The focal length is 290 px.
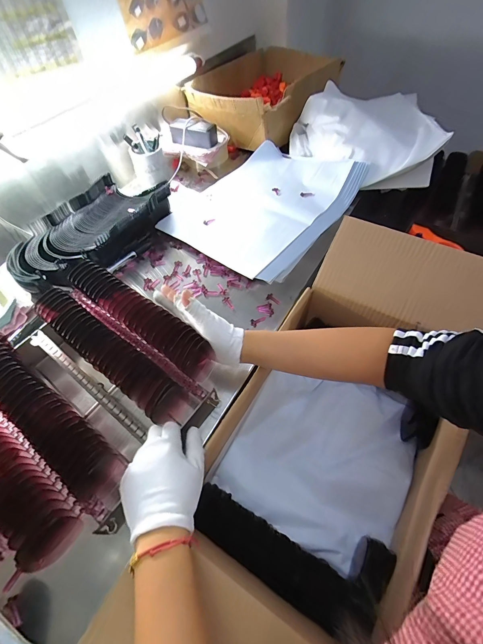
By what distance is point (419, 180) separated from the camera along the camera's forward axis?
724mm

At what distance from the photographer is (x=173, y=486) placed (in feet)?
1.017

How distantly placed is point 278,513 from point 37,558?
29.7 cm

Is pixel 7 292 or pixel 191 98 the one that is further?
pixel 191 98

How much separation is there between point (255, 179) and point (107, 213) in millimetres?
375

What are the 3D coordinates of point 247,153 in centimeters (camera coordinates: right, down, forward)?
(1.8, -51.7, 89.4)

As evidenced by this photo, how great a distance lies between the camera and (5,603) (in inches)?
13.31

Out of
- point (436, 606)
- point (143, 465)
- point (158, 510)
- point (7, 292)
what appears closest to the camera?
point (436, 606)

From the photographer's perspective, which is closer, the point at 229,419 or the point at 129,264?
the point at 229,419

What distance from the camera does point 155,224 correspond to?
71.1cm

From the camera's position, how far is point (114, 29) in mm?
679

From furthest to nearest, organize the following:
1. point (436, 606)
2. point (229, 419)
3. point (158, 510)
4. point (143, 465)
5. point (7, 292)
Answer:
point (7, 292) → point (229, 419) → point (143, 465) → point (158, 510) → point (436, 606)

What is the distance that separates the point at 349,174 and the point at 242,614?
0.822 m

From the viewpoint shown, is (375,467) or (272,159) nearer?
(375,467)

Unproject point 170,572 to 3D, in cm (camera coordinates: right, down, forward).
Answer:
(-6.2, 21.8, 25.5)

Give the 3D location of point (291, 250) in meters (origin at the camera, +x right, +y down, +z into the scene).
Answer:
(0.108, -0.157, 0.637)

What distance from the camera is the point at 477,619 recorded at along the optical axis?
19.2 centimetres

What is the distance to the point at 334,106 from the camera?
0.757m

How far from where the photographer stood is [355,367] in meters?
0.376

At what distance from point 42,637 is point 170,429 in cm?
26.6

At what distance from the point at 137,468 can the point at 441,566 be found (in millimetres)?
297

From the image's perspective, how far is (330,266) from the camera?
1.799 feet

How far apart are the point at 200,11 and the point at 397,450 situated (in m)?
1.143
